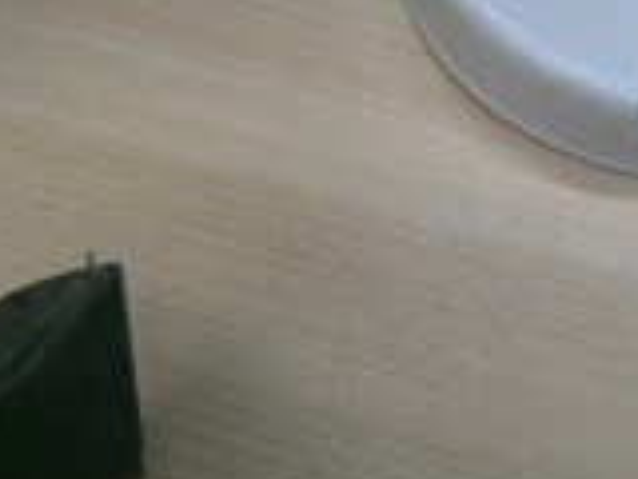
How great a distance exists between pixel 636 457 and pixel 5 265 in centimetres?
8.1

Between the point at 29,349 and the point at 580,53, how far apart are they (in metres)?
0.073

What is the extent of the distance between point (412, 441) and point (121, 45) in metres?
0.073

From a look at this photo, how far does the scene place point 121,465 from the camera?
3.32 inches

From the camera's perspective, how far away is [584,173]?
112 millimetres

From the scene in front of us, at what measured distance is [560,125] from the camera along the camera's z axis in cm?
11.0

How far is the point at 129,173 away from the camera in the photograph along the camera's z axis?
12.1 centimetres

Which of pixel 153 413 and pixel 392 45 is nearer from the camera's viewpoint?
pixel 153 413

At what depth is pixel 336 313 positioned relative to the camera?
0.352 feet

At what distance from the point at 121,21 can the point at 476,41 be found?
55 mm

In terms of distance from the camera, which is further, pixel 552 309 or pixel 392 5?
pixel 392 5

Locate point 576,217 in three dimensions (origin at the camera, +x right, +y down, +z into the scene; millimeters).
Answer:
(33, -3, 109)

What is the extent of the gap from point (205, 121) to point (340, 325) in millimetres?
37

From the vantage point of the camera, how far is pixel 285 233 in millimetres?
114

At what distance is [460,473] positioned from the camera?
0.096 m

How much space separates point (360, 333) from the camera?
0.346 feet

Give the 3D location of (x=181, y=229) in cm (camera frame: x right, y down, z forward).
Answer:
(-1.7, -0.1, 11.6)

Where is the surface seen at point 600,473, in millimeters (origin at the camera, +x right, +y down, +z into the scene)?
(31, 26, 93)

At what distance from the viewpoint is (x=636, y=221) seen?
0.354 feet

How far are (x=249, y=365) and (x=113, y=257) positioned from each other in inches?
0.94

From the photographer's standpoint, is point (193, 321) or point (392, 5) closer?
point (193, 321)
